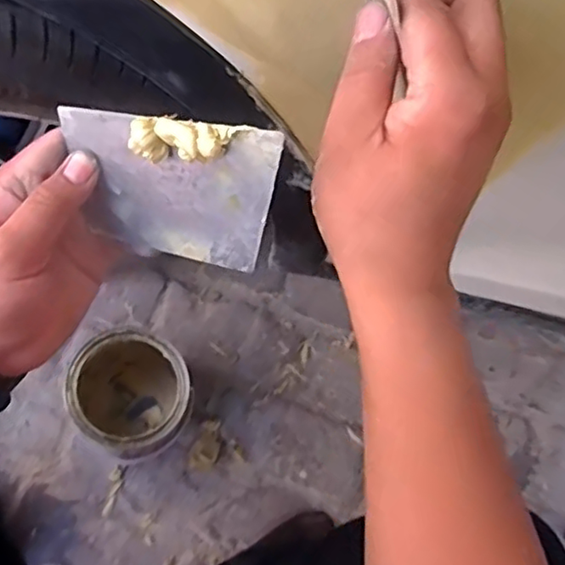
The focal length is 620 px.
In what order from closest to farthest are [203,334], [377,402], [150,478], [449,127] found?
1. [449,127]
2. [377,402]
3. [150,478]
4. [203,334]

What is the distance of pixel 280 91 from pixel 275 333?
1.969 feet

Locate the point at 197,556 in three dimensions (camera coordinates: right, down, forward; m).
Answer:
(-0.122, 0.388, 0.862)

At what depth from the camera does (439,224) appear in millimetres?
284

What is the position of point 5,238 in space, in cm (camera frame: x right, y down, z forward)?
(-14.0, -2.2, 29.9)

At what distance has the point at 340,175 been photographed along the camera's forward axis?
28.5 centimetres

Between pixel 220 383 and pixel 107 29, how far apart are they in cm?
64.3

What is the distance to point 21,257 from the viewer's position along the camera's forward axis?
300 mm

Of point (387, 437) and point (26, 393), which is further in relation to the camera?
point (26, 393)

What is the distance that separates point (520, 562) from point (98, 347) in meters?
0.599

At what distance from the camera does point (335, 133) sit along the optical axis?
0.945 ft

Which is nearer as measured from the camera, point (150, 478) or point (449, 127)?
point (449, 127)

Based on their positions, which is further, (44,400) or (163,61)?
(44,400)

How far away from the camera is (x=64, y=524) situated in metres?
0.842

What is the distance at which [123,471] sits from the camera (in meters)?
0.874

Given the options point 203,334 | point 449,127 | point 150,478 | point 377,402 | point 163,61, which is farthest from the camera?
point 203,334

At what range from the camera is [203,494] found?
2.933ft

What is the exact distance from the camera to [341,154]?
0.932ft

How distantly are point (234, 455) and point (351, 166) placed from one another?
2.349 ft

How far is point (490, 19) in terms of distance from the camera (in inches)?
11.26

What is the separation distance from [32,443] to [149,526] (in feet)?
0.685

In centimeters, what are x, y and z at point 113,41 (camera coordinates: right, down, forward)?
(-11.3, -15.9, 40.3)

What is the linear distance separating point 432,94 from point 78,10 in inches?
9.56
